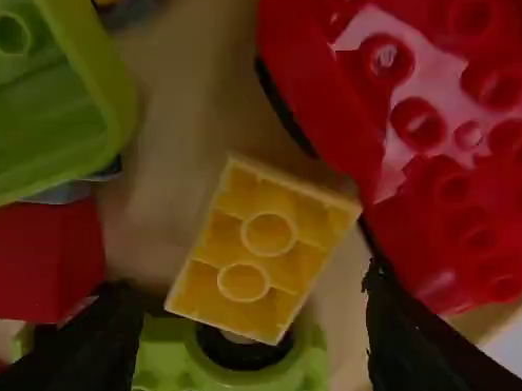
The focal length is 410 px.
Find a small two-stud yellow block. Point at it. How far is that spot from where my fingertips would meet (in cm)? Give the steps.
Where the fingertips would meet: at (253, 298), depth ≈ 9.5 cm
Small two-stud yellow block: at (258, 252), depth ≈ 8.8 cm
Forward = object depth − fingertip depth = 8.8 − 9.5 = -0.7 cm
Right of the fingertips ≈ 0.1 cm
Down from the fingertips ≈ -1.2 cm
Distance = √(forward² + right² + down²) = √((-0.7)² + 0.1² + (-1.2)²) = 1.4 cm
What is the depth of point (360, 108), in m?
0.07
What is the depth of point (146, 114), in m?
0.11
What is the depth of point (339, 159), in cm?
8.1
